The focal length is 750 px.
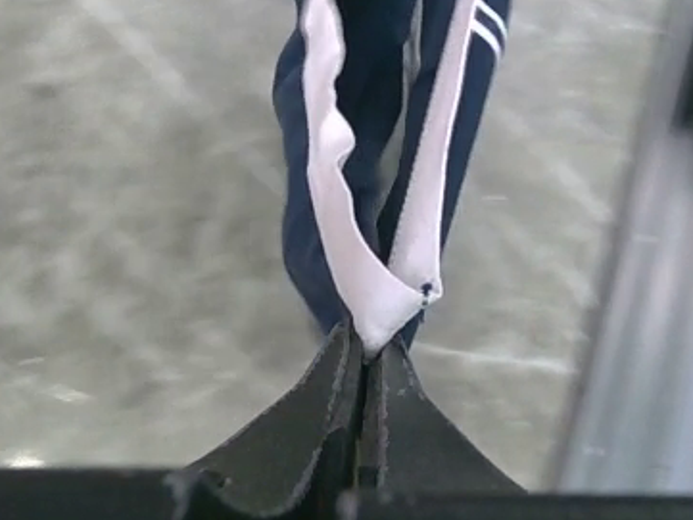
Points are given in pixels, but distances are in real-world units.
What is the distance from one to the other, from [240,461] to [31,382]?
288 millimetres

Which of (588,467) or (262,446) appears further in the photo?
(588,467)

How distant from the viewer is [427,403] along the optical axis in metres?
0.103

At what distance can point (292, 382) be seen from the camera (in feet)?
1.201

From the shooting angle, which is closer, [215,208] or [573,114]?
[215,208]

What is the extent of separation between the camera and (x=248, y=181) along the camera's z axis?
0.384 m

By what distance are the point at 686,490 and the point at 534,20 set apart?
0.943ft

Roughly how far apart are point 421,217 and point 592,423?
29.0 centimetres

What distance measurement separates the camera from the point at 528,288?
40.7 cm

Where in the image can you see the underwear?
[367,79]

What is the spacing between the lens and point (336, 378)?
11.4 centimetres

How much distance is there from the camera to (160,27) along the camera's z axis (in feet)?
1.288

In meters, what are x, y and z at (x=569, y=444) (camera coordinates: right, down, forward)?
(0.118, 0.098, 0.392)

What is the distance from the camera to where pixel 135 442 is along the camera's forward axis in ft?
1.127

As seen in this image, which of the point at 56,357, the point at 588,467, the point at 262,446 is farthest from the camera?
the point at 588,467

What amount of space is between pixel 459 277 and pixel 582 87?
0.149 metres

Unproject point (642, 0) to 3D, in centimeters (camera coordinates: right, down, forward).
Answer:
(19.3, -16.9, 47.5)

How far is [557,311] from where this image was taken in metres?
0.408
